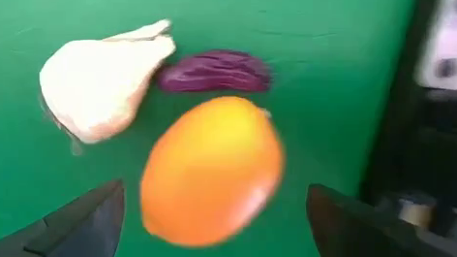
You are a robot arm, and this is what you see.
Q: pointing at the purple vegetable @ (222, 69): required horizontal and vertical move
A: right by 0.4 centimetres; up by 3.4 centimetres
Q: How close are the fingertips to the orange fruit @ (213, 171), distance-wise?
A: 1.5 centimetres
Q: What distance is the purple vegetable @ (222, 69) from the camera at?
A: 15.0 centimetres
